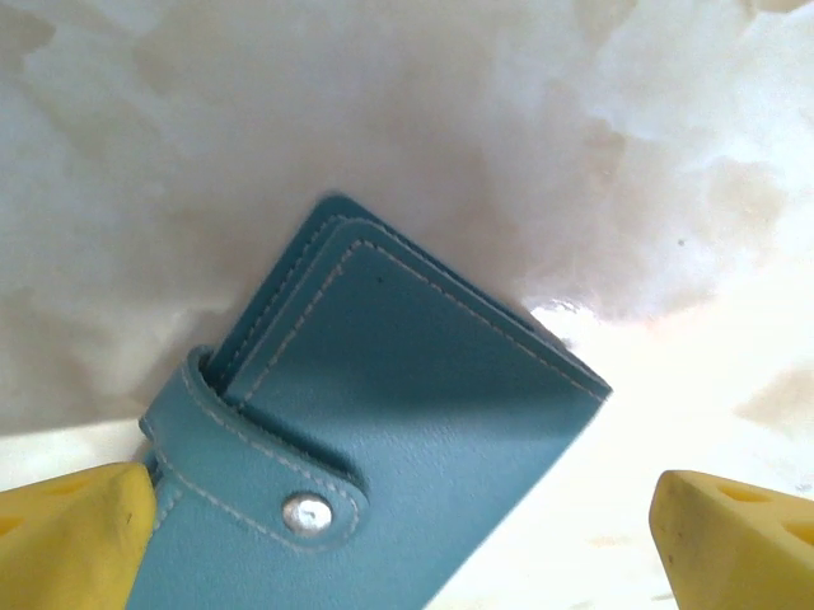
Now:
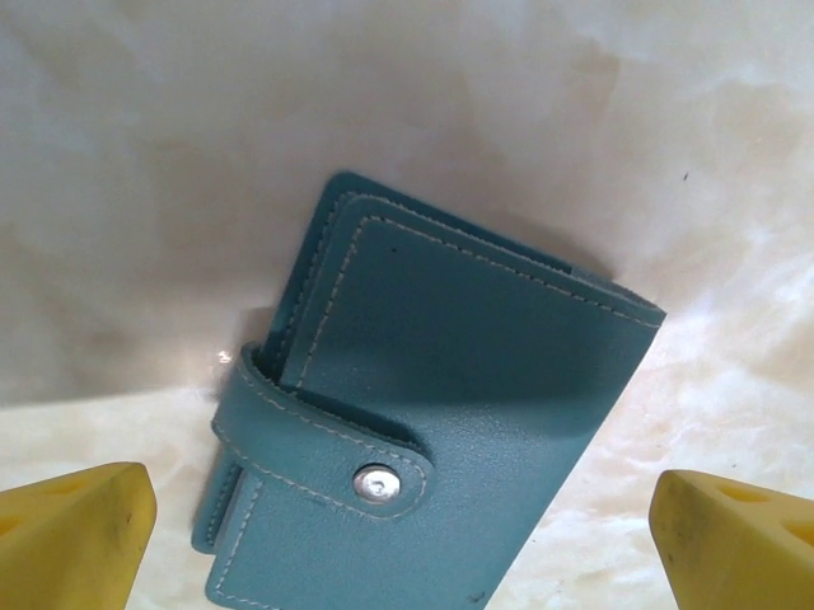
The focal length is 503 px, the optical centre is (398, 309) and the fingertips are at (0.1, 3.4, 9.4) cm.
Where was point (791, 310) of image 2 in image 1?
[776, 362]
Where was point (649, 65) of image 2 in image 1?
[651, 142]
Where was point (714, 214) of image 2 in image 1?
[706, 274]
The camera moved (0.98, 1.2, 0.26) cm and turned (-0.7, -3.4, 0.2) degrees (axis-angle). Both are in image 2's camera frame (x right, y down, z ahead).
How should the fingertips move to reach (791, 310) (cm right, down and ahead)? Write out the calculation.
Same point in image 1: (776, 362)
Lens distortion: small
Without the rotation = (776, 362) rotated by (0.7, 3.4, -0.2) degrees = (825, 357)
Parallax in y = 357 - 310 = 47 px
Pixels from centre = 357 - 309 = 48 px
Depth = (focal length * move down - pixels from centre * move ahead) / parallax = (503 * 1.2 - 48 * 0.26) / 47 = (603.6 - 12.48) / 47 = 591.12 / 47 = 12.6 cm
Right of the camera ~ 10.0 cm
Down from the camera ~ 0.0 cm
Offset = (right, down, depth) - fingertips = (10.0, 0.0, 12.6) - (0.1, 3.4, 9.4) = (9.9, -3.4, 3.2) cm
Between the fingers? no
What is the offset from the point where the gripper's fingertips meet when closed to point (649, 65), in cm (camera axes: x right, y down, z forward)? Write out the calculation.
Same point in image 1: (651, 142)
Lens distortion: small
Without the rotation = (651, 142) rotated by (0.7, 3.4, -0.2) degrees = (690, 129)
Parallax in y = 129 - 65 = 64 px
Pixels from centre = 129 - 309 = -180 px
Depth = (focal length * move down - pixels from centre * move ahead) / parallax = (503 * 1.2 - (-180) * 0.26) / 64 = (603.6 - (-46.8)) / 64 = 650.4 / 64 = 10.2 cm
Right of the camera = (x - centre x) * depth / focal length = (649 - 398) * 10.2 / 503 = 5.1 cm
Down from the camera = (y - centre y) * depth / focal length = (65 - 309) * 10.2 / 503 = -4.9 cm
Offset = (right, down, depth) - fingertips = (5.1, -4.9, 10.2) - (0.1, 3.4, 9.4) = (5.0, -8.3, 0.8) cm
Between the fingers? no
